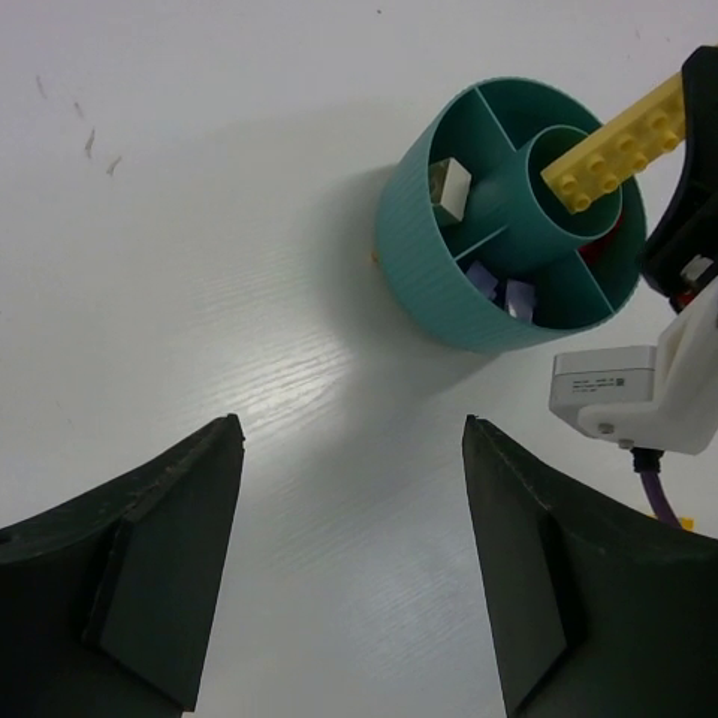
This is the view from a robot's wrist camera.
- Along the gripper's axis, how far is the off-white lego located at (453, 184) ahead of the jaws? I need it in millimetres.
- I'd say 205 mm.
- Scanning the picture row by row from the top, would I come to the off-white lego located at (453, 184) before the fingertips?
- Yes.
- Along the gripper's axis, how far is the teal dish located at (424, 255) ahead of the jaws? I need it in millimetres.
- I'd say 160 mm.
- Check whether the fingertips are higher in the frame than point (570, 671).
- Yes.
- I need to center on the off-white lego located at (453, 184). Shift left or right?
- For the off-white lego located at (453, 184), it's right.
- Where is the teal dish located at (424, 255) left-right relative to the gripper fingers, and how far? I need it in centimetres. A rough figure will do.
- Approximately 3 cm right.
